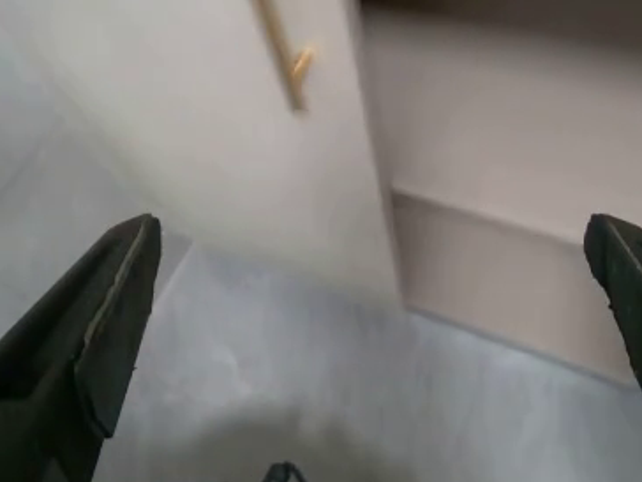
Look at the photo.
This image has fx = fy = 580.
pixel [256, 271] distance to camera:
38.8 inches
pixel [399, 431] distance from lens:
32.4 inches
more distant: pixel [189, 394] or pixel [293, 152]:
pixel [189, 394]
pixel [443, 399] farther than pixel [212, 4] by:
17.1 inches
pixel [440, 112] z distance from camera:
22.3 inches
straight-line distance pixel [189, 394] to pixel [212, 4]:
26.4 inches
